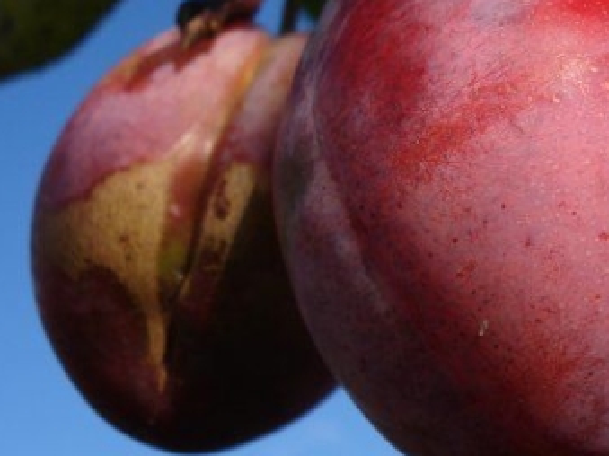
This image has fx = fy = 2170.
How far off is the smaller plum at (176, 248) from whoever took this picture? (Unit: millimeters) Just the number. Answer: 209
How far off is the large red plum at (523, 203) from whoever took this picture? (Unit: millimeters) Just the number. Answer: 175
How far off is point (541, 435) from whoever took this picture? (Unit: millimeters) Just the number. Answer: 178
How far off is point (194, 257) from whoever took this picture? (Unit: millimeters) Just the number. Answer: 209
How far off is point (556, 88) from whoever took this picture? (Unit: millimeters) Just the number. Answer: 178
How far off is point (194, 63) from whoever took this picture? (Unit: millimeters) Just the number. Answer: 220
